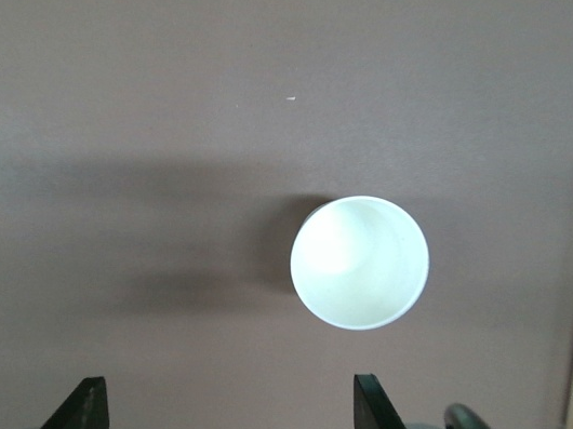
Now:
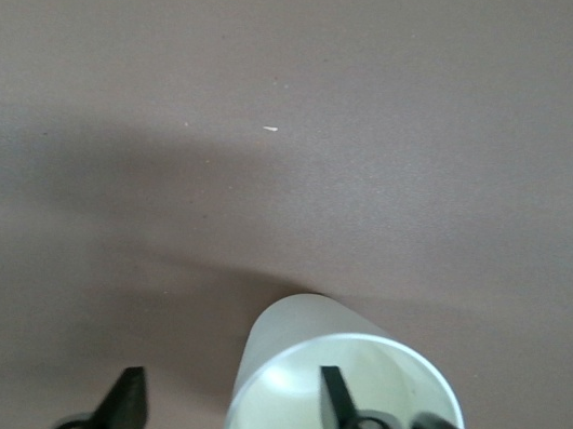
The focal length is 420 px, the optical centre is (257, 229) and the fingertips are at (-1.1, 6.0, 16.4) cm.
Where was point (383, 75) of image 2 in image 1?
[359, 48]
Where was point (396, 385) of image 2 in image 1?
[390, 237]
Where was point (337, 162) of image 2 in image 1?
[338, 112]
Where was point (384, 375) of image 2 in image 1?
[380, 234]
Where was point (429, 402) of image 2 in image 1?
[412, 242]
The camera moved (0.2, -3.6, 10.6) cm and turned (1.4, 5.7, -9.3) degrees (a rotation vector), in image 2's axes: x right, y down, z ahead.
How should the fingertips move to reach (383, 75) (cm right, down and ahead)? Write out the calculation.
In image 1: (359, 48)
Lens distortion: small
Corrected for the turn = (359, 48) rotated by (-1.4, -5.7, 9.3) degrees = (341, 79)
Parallax in x = 341 − 383 = -42 px
Pixels from centre = 341 − 257 = 84 px
Depth = (focal length × move right − pixels from centre × move ahead) / parallax = (420 × 0.2 − 84 × 10.6) / (-42) = (84 − 890.4) / (-42) = -806.4 / (-42) = 19.2 cm
Right of the camera = (x − centre x) × depth / focal length = (383 − 257) × 19.2 / 420 = 5.8 cm
Down from the camera = (y − centre y) × depth / focal length = (75 − 229) × 19.2 / 420 = -7.0 cm
From the fingertips = (right, down, depth) − fingertips = (5.8, -7.0, 19.2) − (-1.1, 6.0, 16.4) = (6.9, -13.0, 2.8) cm
Between the fingers? no
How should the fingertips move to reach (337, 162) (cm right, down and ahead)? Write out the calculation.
In image 1: (338, 112)
Lens distortion: small
Corrected for the turn = (338, 112) rotated by (-1.4, -5.7, 9.3) degrees = (312, 136)
Parallax in y = 136 − 162 = -26 px
Pixels from centre = 136 − 229 = -93 px
Depth = (focal length × move down − pixels from centre × move ahead) / parallax = (420 × (-3.6) − (-93) × 10.6) / (-26) = (-1512 − (-985.8)) / (-26) = -526.2 / (-26) = 20.2 cm
Right of the camera = (x − centre x) × depth / focal length = (337 − 257) × 20.2 / 420 = 3.8 cm
Down from the camera = (y − centre y) × depth / focal length = (162 − 229) × 20.2 / 420 = -3.2 cm
From the fingertips = (right, down, depth) − fingertips = (3.8, -3.2, 20.2) − (-1.1, 6.0, 16.4) = (4.9, -9.2, 3.8) cm
Between the fingers? no
